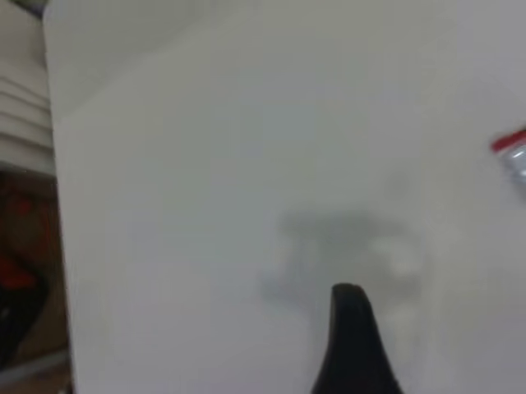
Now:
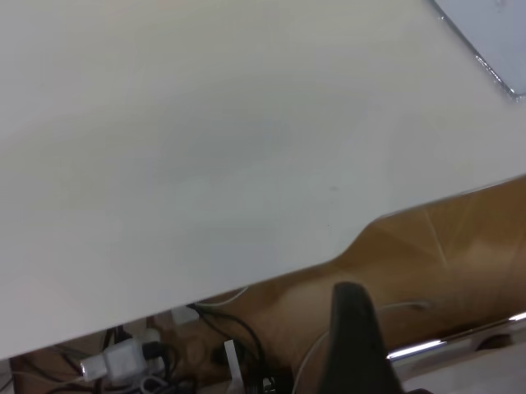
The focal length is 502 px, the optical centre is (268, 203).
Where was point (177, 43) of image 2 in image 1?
[316, 242]
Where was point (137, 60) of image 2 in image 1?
[283, 252]
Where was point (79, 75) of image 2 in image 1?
[237, 259]
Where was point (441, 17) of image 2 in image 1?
out of view
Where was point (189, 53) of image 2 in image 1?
[325, 252]
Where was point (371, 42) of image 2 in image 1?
[488, 265]
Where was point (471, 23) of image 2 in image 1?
out of view
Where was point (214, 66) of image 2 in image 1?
[345, 267]
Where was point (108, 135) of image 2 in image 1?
[256, 314]
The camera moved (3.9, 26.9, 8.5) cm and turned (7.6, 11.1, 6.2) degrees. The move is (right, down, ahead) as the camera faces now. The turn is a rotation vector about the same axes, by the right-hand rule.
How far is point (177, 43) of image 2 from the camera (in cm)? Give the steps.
In image 1: (316, 242)
Lens distortion: small
Without the rotation = (316, 242) rotated by (-7.6, -11.1, -6.2) degrees = (226, 310)
Disparity in y = 310 − 43 = 267 px
Pixels from centre = 310 − 203 = 107 px
Depth = (focal length × move down − pixels from centre × move ahead) ÷ disparity = (502 × 26.9 − 107 × 8.5) ÷ 267 = (13503.8 − 909.5) ÷ 267 = 12594.3 ÷ 267 = 47.2 cm
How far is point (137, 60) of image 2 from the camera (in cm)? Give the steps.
In image 1: (283, 252)
Lens distortion: small
Without the rotation = (283, 252) rotated by (-7.6, -11.1, -6.2) degrees = (193, 325)
Disparity in y = 325 − 60 = 265 px
Pixels from centre = 325 − 203 = 122 px
Depth = (focal length × move down − pixels from centre × move ahead) ÷ disparity = (502 × 26.9 − 122 × 8.5) ÷ 265 = (13503.8 − 1037) ÷ 265 = 12466.8 ÷ 265 = 47.0 cm
